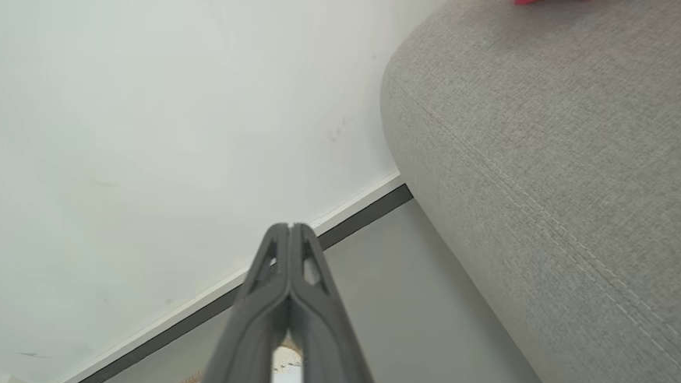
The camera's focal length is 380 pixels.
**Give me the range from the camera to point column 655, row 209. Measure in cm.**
18.2 centimeters

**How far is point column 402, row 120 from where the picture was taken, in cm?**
39.1 centimeters

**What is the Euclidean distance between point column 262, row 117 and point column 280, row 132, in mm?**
40 millimeters

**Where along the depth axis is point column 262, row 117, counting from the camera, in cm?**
59.0 centimeters

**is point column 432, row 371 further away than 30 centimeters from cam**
yes

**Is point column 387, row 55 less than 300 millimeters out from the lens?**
no

